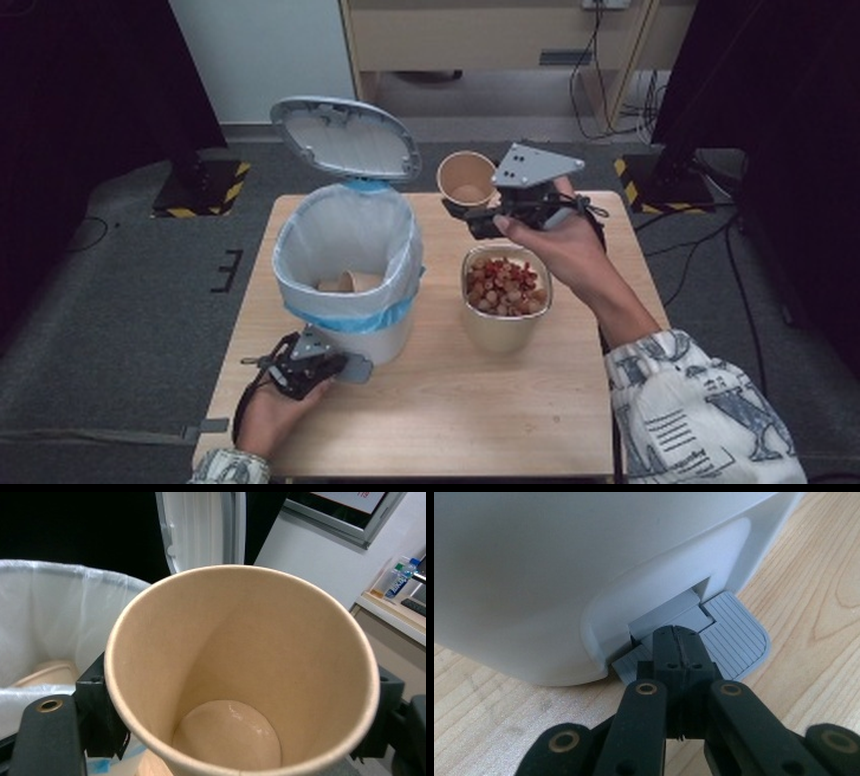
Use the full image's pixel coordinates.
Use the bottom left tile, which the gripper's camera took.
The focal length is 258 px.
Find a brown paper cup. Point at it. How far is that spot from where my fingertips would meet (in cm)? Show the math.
Where the fingertips would meet: pixel (224, 648), depth ≈ 11.2 cm
Brown paper cup: pixel (244, 669), depth ≈ 14.0 cm
Forward = object depth − fingertip depth = 14.0 − 11.2 = 2.8 cm
Right of the fingertips ≈ 1.3 cm
Down from the fingertips ≈ 1.3 cm
Distance = √(forward² + right² + down²) = √(2.8² + 1.3² + 1.3²) = 3.3 cm
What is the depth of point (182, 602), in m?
0.096
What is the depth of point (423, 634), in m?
1.095
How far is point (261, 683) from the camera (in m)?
0.137
